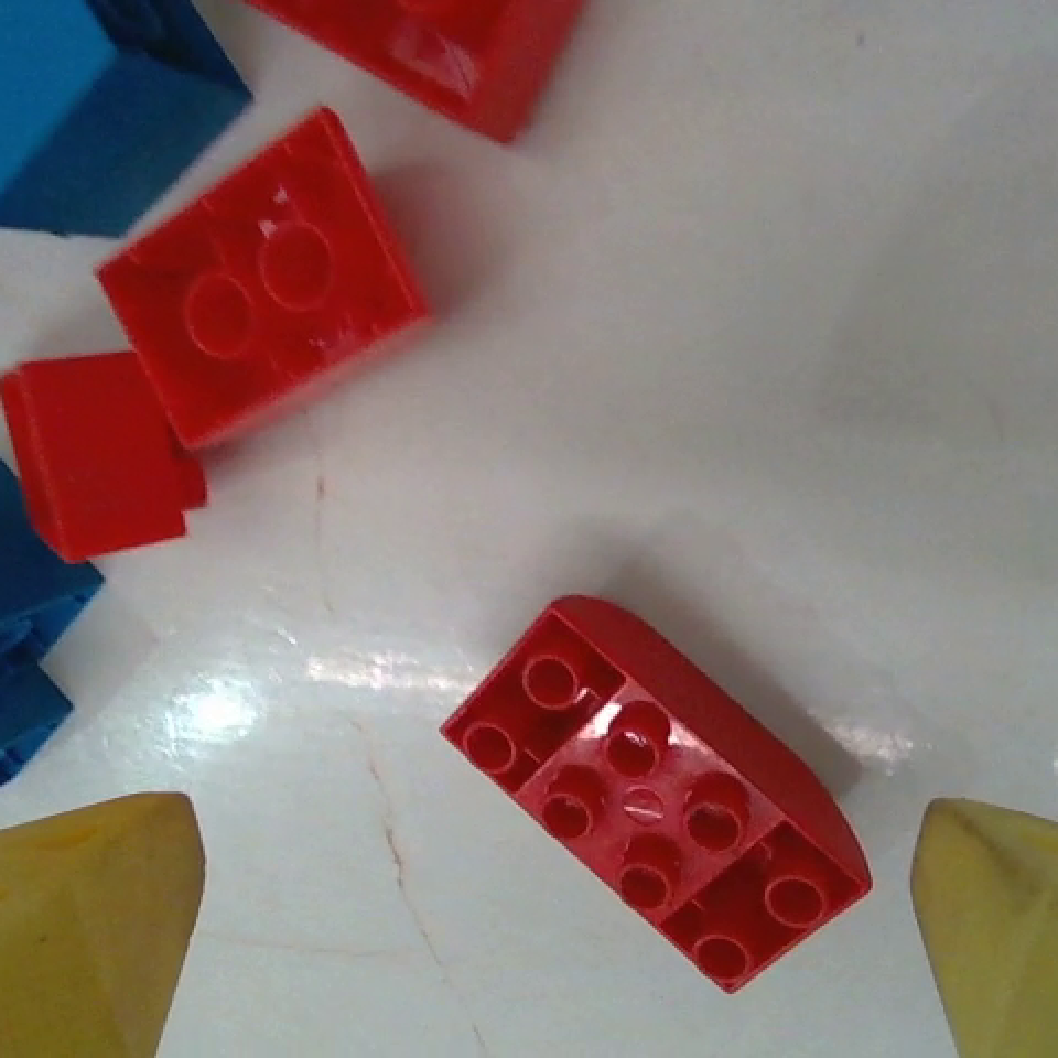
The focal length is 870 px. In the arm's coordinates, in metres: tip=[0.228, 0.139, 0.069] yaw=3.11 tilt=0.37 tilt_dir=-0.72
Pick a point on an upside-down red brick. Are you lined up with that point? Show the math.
Upside-down red brick: at (657, 794)
Where the gripper would land: (630, 697)
Offset right in the picture ≈ 0.004 m
Offset up in the picture ≈ -0.015 m
Picture right, in the arm's axes = (cos(yaw), sin(yaw)) = (cos(3.11), sin(3.11)) = (-1.000, 0.032)
Picture up, in the arm's axes = (-sin(yaw), cos(yaw)) = (-0.032, -1.000)
Move = offset right × picture right + offset up × picture up = 0.004 × (-1.000, 0.032) + (-0.015) × (-0.032, -1.000) = (-0.004, 0.015) m
Target = tip + move = (0.228, 0.139) + (-0.004, 0.015) = (0.224, 0.154) m
Length of the move = √((-0.004)² + 0.015²) = 0.016 m
Lined up (within 0.02 m)? 0.016 < 0.02, so yes
